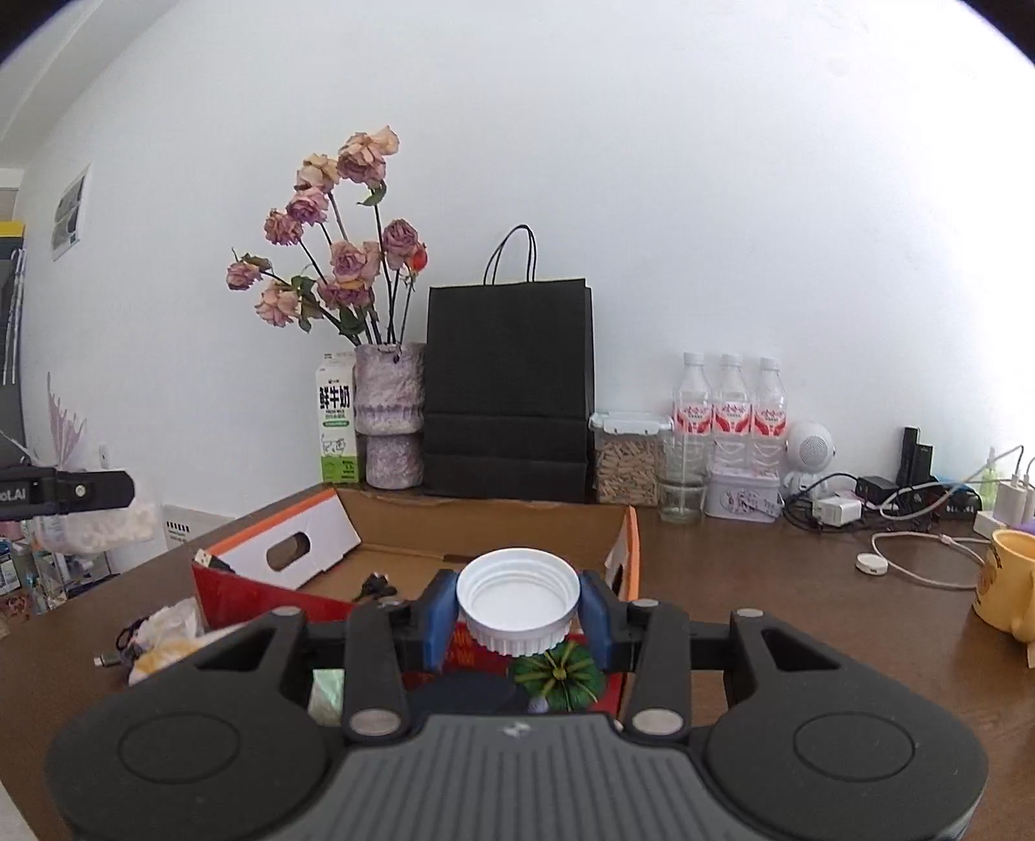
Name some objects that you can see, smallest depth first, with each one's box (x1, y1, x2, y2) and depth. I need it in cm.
pink dried flower: [337, 126, 399, 188]; 48.4 cm
pink dried flower: [286, 187, 329, 225]; 56.0 cm
white power adapter: [812, 496, 862, 527]; 56.4 cm
pink dried flower: [297, 153, 340, 193]; 58.7 cm
pink dried flower: [383, 219, 420, 270]; 61.8 cm
clear plastic bottle: [659, 353, 713, 522]; 61.9 cm
pink dried flower: [264, 209, 303, 245]; 63.7 cm
pink dried flower: [317, 282, 373, 308]; 64.1 cm
pink dried flower: [255, 281, 300, 327]; 64.7 cm
clear plastic bottle: [751, 357, 787, 475]; 66.1 cm
clear food container: [589, 412, 671, 507]; 66.7 cm
clear plastic bottle: [712, 354, 752, 470]; 67.6 cm
pink dried flower: [226, 261, 261, 290]; 67.9 cm
black paper bag: [424, 226, 594, 420]; 67.9 cm
stone flower vase: [354, 343, 424, 490]; 74.2 cm
milk carton: [316, 351, 360, 484]; 81.4 cm

